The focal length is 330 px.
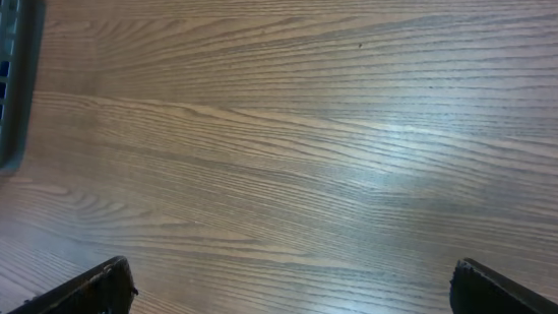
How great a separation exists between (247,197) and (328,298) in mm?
158

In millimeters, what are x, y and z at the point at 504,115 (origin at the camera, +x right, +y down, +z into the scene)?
(224, -41, 317)

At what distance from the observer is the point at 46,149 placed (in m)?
0.600

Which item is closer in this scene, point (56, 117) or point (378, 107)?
point (378, 107)

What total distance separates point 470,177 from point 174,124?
1.262 feet

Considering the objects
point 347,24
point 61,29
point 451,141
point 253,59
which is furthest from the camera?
point 61,29

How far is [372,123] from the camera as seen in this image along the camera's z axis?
368 millimetres

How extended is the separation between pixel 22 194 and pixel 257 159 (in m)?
0.498

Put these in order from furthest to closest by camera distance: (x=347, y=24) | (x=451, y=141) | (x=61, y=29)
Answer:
1. (x=61, y=29)
2. (x=347, y=24)
3. (x=451, y=141)

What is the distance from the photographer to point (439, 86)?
34.0 centimetres

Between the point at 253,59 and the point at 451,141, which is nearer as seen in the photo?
the point at 451,141

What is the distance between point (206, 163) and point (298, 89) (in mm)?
163

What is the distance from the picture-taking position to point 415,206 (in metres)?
0.351

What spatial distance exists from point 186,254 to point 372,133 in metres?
0.307

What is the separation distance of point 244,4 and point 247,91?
117 mm

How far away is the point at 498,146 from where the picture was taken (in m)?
0.319

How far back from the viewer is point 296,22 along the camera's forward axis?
0.406 m

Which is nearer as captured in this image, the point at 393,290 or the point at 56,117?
the point at 393,290

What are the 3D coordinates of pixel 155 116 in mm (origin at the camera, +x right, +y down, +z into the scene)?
(-185, -61, 497)

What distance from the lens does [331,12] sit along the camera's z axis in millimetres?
388

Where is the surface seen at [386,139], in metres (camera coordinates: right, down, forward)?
(0.120, -0.019, 0.362)

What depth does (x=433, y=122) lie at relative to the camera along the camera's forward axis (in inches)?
13.49

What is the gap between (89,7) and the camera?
55.5 centimetres
